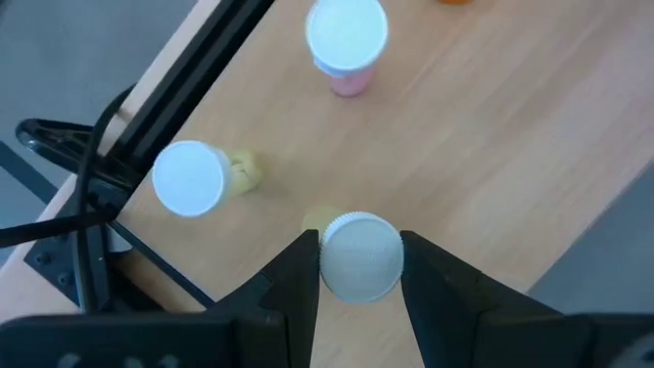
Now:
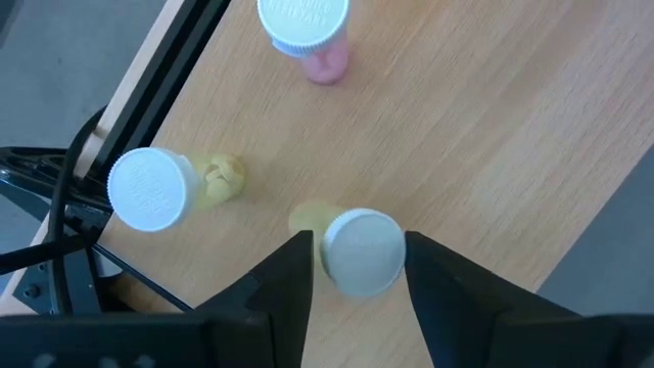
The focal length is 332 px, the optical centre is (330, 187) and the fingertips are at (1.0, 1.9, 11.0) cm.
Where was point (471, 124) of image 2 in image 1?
[478, 144]
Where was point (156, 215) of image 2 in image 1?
[194, 202]
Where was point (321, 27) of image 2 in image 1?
[359, 54]
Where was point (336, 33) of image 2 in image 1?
[372, 61]
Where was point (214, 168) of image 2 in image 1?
[237, 162]
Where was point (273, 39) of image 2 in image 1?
[314, 58]
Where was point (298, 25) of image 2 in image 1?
[340, 49]
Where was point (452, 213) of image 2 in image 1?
[451, 223]
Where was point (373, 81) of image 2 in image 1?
[391, 98]
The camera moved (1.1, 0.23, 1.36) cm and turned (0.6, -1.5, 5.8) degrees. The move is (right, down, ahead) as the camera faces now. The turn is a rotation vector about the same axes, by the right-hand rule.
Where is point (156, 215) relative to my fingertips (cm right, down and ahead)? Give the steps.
Match in image 1: (194, 202)
Lens distortion: small
Without the rotation = (194, 202) rotated by (-0.6, 1.5, -5.8) degrees = (206, 218)
Parallax in x = 206 - 156 = 50 px
Pixels from centre = 206 - 330 = -124 px
Depth = (focal length × move right - pixels from centre × move ahead) / parallax = (332 × 1.1 - (-124) × 1.36) / 50 = (365.2 - (-168.64)) / 50 = 533.84 / 50 = 10.7 cm
Right of the camera = (x - centre x) × depth / focal length = (156 - 330) × 10.7 / 332 = -5.6 cm
Down from the camera = (y - centre y) × depth / focal length = (215 - 187) × 10.7 / 332 = 0.9 cm
Offset = (right, down, depth) - fingertips = (-5.6, 0.9, 10.7) - (1.0, 1.9, 11.0) = (-6.6, -1.0, -0.3) cm
Between the fingers? no
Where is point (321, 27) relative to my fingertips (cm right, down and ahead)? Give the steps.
Match in image 1: (359, 54)
Lens distortion: small
Without the rotation = (359, 54) rotated by (-0.6, 1.5, -5.8) degrees = (354, 55)
Parallax in x = 354 - 321 = 33 px
Pixels from centre = 354 - 330 = 24 px
Depth = (focal length × move right - pixels from centre × move ahead) / parallax = (332 × 1.1 - 24 × 1.36) / 33 = (365.2 - 32.64) / 33 = 332.56 / 33 = 10.1 cm
Right of the camera = (x - centre x) × depth / focal length = (321 - 330) × 10.1 / 332 = -0.3 cm
Down from the camera = (y - centre y) × depth / focal length = (27 - 187) × 10.1 / 332 = -4.9 cm
Offset = (right, down, depth) - fingertips = (-0.3, -4.9, 10.1) - (1.0, 1.9, 11.0) = (-1.3, -6.8, -0.9) cm
Between the fingers? no
